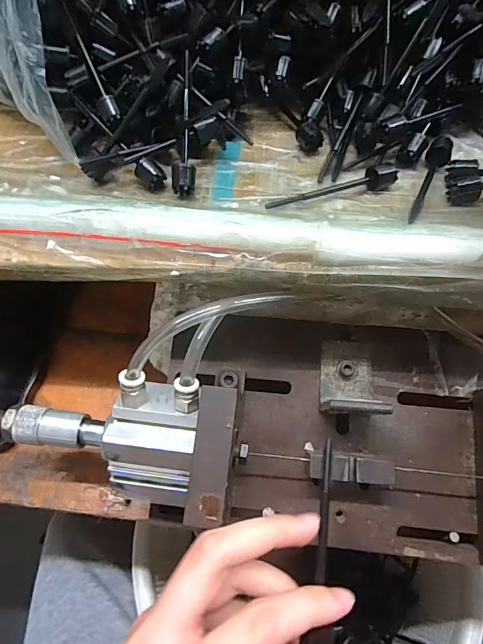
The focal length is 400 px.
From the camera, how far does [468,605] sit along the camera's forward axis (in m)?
0.401

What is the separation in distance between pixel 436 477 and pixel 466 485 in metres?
0.020

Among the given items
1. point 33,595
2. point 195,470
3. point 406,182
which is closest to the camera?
point 195,470

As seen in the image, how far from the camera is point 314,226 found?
21.9 cm

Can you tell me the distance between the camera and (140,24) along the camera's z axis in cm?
25.2

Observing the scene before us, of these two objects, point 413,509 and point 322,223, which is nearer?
point 322,223

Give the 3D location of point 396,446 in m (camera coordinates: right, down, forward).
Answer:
(0.103, 0.083, 0.269)

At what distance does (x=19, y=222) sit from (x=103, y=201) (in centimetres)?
5.0

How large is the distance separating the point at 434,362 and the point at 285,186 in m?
0.157

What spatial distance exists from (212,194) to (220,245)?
0.053m

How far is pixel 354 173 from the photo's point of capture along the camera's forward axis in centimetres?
26.7

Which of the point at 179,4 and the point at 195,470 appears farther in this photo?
the point at 179,4

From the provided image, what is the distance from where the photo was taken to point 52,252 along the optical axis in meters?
0.234

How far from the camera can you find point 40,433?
0.247m

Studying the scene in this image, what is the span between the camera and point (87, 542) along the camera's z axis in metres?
0.434

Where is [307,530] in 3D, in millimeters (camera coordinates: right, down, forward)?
(30, 94, 183)

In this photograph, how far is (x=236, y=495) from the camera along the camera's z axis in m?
0.268

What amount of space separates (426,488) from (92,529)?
35.1cm

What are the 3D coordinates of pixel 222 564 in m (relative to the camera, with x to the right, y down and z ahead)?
(-0.008, 0.097, 0.163)

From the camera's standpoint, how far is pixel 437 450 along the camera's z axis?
269 mm

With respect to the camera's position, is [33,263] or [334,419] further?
[334,419]

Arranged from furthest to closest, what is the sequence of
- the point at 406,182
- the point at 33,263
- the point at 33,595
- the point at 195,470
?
the point at 33,595 > the point at 406,182 > the point at 33,263 > the point at 195,470

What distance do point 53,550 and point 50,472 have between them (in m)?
0.200
